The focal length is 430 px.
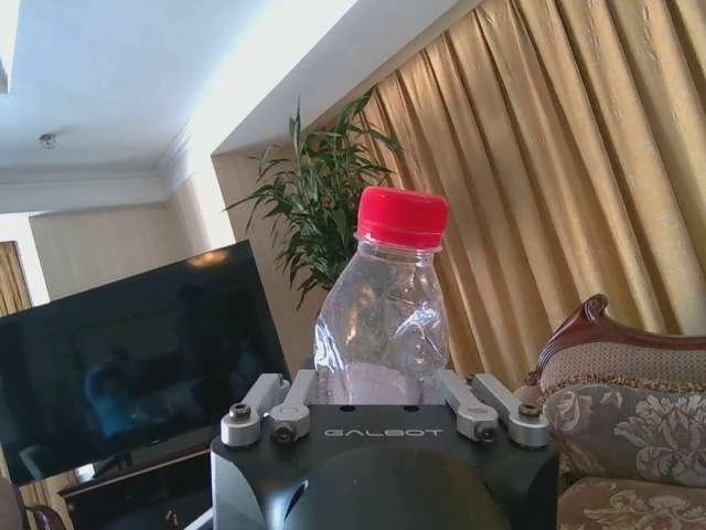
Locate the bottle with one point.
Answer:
(381, 320)

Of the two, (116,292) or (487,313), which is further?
(487,313)

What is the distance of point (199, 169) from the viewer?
286.9 centimetres

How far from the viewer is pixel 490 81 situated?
85.96 inches

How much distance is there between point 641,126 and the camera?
1762mm

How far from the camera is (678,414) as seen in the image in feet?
3.848

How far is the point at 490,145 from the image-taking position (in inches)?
88.41

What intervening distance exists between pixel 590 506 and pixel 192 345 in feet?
6.016

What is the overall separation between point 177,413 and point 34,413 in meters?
0.615

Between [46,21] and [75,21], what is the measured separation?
9.6 centimetres

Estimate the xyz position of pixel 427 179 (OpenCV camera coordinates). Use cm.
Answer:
(46.8, -52.1, 254.5)

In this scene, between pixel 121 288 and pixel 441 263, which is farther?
pixel 441 263

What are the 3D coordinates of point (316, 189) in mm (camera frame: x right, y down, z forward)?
(-150, -369, 2030)

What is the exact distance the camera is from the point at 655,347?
1.404 metres

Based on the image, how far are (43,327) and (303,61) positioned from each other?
1.751 meters

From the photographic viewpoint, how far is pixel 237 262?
2415mm

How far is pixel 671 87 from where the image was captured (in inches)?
66.08
